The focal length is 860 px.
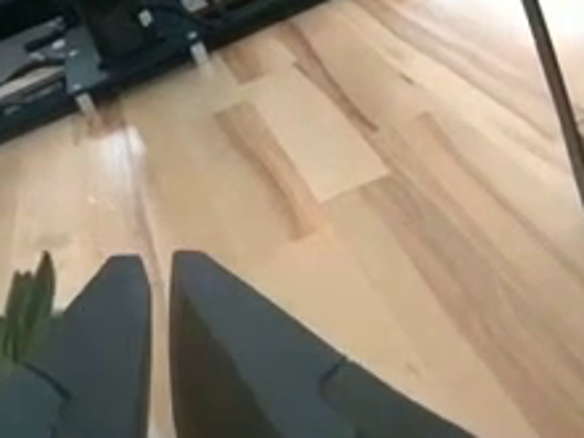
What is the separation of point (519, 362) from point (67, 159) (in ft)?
1.323

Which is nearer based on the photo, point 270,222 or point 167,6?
point 270,222

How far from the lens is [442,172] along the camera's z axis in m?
0.466

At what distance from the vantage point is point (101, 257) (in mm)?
504

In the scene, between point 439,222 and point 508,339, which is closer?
point 508,339

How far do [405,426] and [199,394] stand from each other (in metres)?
0.024

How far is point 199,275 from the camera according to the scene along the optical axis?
9.6 cm

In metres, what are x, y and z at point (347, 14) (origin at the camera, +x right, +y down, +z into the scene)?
(0.043, -0.164, 0.707)

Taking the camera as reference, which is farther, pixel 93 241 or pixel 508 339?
pixel 93 241

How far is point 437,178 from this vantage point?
463mm

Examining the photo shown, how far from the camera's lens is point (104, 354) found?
75 mm

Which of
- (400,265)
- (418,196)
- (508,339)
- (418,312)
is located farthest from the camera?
(418,196)

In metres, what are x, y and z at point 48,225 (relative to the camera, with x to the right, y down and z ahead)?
(-0.162, 0.006, 0.563)

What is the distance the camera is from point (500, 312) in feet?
1.209

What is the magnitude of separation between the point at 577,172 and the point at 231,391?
0.335 m

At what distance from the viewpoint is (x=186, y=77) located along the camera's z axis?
711 millimetres

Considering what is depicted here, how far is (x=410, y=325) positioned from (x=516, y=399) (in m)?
0.059

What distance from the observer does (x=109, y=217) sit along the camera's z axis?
0.542 meters

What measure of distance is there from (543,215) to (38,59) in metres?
0.626

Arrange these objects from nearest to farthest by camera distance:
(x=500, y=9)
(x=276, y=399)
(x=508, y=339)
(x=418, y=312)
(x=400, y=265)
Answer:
(x=276, y=399)
(x=508, y=339)
(x=418, y=312)
(x=400, y=265)
(x=500, y=9)

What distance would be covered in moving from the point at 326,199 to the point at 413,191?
4.6cm

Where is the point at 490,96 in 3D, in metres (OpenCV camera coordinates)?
(0.107, -0.070, 0.518)

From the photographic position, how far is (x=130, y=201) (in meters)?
0.554
